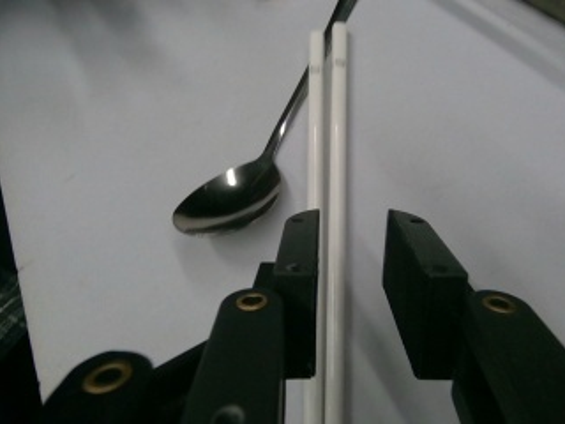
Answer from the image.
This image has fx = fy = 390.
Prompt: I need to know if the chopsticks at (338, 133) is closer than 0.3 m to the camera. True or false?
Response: true

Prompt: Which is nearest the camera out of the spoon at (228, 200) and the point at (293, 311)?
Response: That would be the point at (293, 311).

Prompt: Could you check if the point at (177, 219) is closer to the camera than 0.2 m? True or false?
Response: true

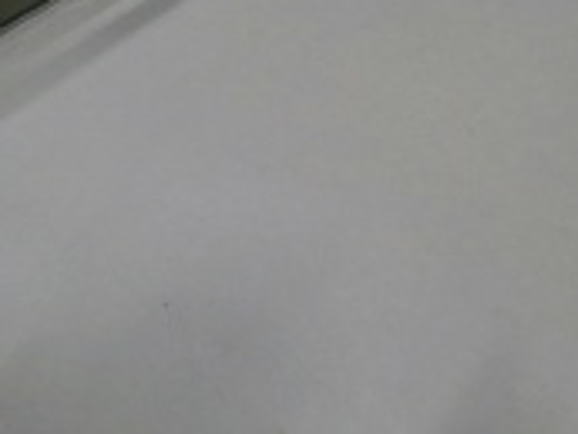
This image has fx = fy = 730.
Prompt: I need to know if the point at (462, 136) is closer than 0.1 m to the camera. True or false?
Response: false

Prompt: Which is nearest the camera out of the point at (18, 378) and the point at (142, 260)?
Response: That would be the point at (18, 378).

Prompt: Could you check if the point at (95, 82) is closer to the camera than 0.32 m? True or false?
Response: true

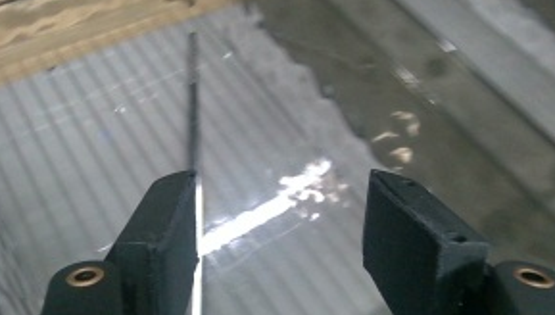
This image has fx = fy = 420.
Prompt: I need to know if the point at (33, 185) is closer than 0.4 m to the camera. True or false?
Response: true

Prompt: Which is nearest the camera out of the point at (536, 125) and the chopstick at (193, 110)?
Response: That would be the chopstick at (193, 110).

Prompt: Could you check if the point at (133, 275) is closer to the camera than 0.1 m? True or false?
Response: true

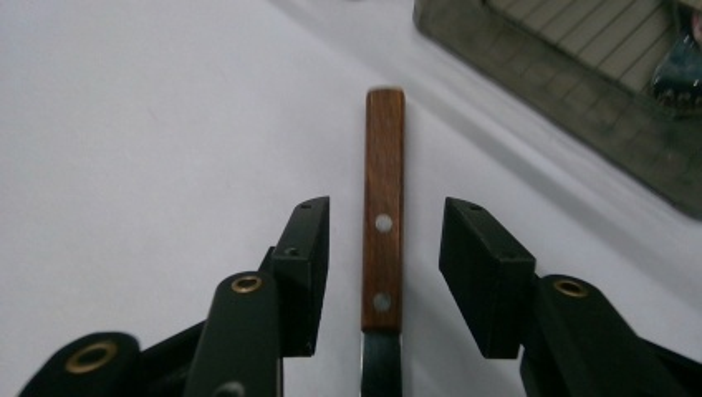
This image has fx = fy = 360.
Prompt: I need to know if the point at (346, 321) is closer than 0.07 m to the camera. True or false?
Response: false

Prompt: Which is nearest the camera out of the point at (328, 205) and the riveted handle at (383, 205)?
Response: That would be the point at (328, 205).

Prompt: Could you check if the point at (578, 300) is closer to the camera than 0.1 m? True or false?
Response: true

